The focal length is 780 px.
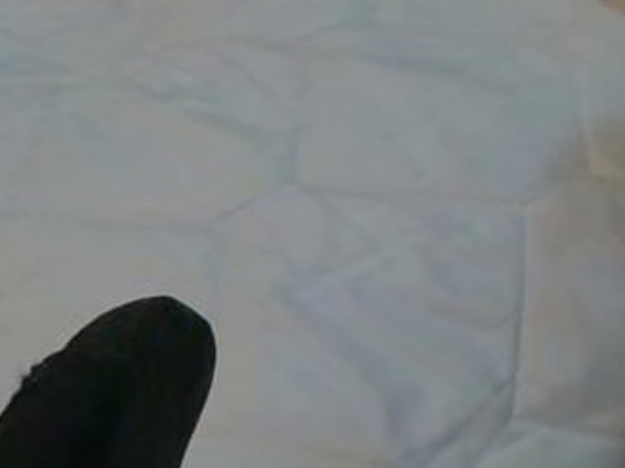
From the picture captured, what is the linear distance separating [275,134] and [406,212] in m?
0.072

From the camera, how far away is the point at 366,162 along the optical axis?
33.2 centimetres

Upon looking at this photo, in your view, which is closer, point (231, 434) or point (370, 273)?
point (231, 434)

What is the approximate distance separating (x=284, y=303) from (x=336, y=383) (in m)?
0.038

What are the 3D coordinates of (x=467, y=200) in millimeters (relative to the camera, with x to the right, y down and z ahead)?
(64, -13, 316)

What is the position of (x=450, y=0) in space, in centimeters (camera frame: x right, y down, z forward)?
(6.9, -11.6, 39.1)

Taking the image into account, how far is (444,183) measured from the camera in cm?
32.2

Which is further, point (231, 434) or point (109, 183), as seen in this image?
point (109, 183)

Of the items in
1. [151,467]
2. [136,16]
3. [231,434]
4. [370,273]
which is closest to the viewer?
[151,467]

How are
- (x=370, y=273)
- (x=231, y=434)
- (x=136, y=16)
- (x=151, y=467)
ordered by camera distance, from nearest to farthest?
(x=151, y=467) → (x=231, y=434) → (x=370, y=273) → (x=136, y=16)

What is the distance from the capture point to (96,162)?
34.5cm

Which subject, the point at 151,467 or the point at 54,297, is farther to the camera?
the point at 54,297

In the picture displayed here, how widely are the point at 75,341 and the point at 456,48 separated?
313 millimetres

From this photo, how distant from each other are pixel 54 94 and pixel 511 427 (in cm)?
25.4

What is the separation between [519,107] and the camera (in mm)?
344

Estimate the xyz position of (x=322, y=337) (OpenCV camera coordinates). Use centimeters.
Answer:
(0.4, 3.8, 28.5)

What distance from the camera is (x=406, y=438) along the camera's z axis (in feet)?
0.878

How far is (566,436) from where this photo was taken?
0.282 metres

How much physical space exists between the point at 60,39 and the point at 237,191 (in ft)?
0.462

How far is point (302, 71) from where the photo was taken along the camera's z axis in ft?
1.212

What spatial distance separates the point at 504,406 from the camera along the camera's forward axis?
0.279m

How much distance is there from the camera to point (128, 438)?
77mm

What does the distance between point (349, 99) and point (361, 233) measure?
0.075 meters
